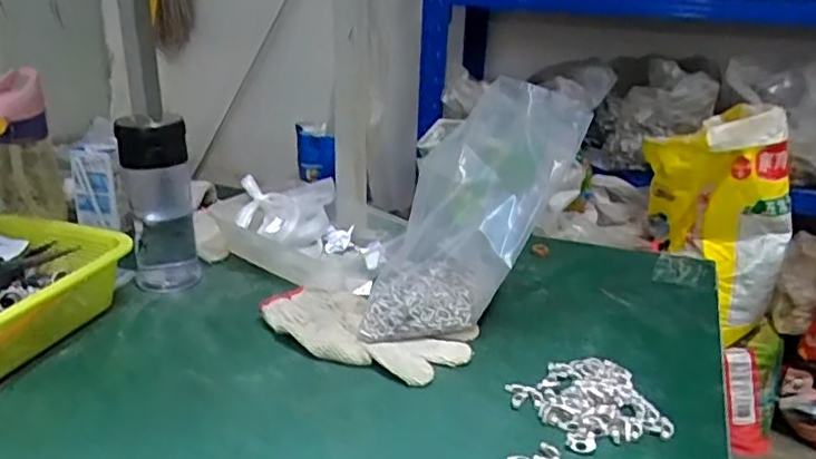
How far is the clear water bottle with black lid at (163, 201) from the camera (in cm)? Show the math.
Endpoints: (146, 114), (172, 289)
Physical size ≈ 19.2 cm
Apparent size = √((172 − 146)² + (289 − 114)²) = 177 px
Focal length ≈ 660 px
Depth = focal length × physical size / apparent size = 660 × 19.2 / 177 = 71.6 cm
